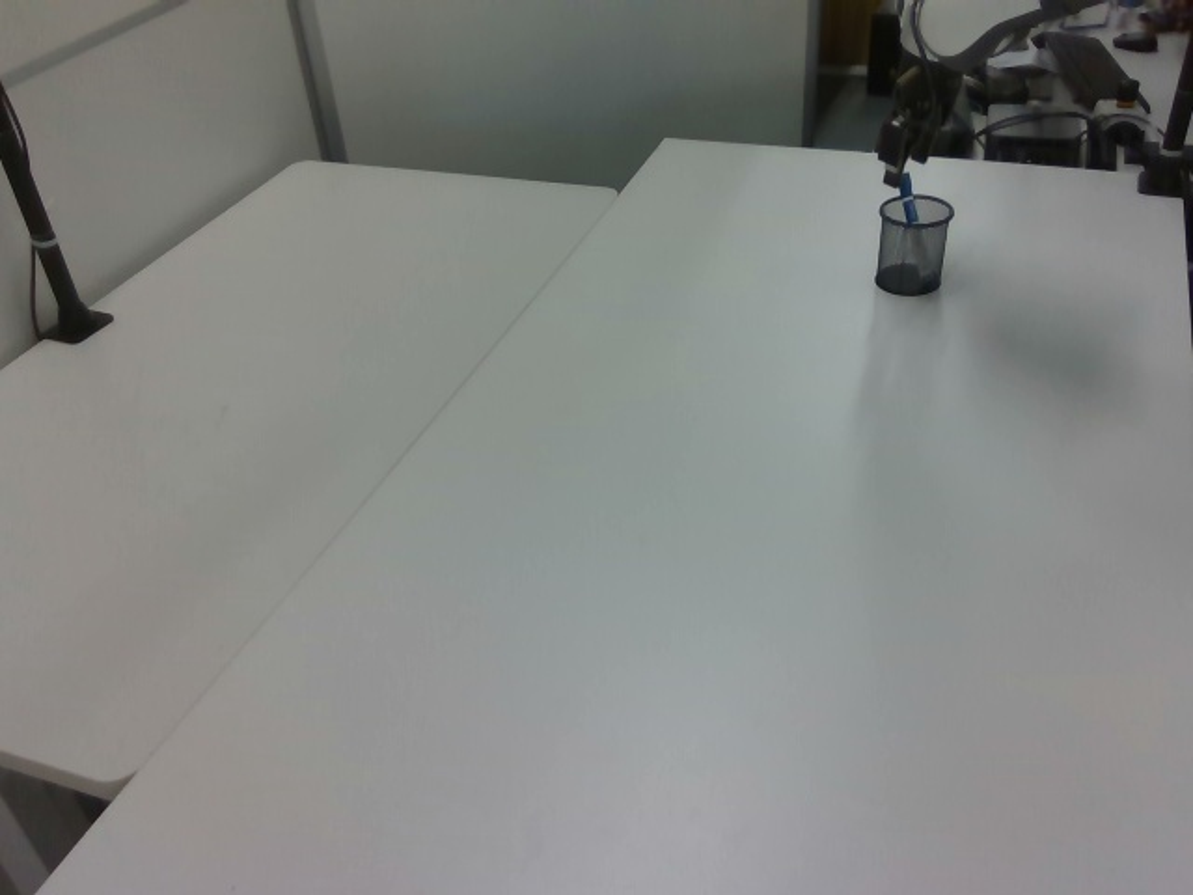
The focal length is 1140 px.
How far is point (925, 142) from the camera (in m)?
1.441
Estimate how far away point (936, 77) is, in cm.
130.6
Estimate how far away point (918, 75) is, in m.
1.312
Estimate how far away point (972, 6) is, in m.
1.110
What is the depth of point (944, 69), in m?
1.300
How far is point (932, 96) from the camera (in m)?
1.324
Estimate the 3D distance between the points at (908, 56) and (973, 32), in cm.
20.3
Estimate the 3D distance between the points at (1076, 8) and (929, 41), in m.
0.154
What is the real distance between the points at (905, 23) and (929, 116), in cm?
11.8
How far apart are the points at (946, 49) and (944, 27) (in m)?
0.023
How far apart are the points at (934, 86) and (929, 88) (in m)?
0.006
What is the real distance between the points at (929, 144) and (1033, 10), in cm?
36.9
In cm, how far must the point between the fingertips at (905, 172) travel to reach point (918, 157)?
3.3
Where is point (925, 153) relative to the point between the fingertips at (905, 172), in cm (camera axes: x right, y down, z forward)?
2.7, -2.4, 0.2
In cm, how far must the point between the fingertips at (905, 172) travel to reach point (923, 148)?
3.9
